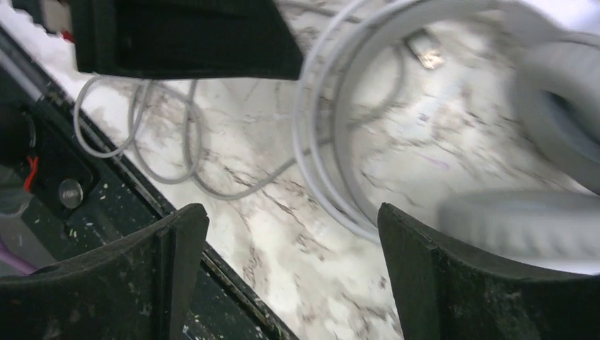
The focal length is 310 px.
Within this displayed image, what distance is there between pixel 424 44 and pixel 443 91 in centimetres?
3.7

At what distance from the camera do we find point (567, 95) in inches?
5.54

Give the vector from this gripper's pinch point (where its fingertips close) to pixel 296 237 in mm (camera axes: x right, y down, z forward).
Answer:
(0, 39, 119)

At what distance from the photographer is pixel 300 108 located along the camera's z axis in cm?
25.7

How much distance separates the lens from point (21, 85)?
32.4 centimetres

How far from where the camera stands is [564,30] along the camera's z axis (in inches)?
5.94

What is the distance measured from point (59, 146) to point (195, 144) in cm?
15.5

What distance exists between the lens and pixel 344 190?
10.04 inches

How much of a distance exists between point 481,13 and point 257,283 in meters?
0.282

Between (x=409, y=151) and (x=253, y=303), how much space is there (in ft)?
0.641

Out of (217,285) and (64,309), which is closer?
(64,309)

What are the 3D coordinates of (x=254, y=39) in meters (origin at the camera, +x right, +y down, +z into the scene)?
(-0.019, -0.053, 0.122)

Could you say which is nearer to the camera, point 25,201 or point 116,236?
point 116,236

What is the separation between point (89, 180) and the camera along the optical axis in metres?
0.308

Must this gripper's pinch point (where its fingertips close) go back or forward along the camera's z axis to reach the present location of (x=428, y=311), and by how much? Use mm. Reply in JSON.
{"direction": "back", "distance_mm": 59}

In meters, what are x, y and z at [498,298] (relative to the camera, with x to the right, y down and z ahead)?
(0.038, 0.024, 0.058)

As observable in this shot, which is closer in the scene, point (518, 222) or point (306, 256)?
point (518, 222)

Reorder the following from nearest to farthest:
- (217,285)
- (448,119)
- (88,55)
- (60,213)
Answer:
(88,55)
(448,119)
(217,285)
(60,213)

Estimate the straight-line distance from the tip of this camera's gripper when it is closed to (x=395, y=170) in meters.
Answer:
0.125

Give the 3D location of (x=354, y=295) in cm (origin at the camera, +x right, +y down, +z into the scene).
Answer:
(4.5, 10.6, 26.1)

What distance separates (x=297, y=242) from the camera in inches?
10.57

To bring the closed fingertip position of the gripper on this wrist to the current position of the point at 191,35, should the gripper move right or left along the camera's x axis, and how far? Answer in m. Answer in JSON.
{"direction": "left", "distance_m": 0.034}

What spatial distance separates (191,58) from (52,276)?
8.2 centimetres

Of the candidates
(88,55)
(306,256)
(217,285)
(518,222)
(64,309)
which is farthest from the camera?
(217,285)

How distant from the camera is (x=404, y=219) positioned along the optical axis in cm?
11.6

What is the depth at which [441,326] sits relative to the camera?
8.2 centimetres

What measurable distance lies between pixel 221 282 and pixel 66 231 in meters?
0.183
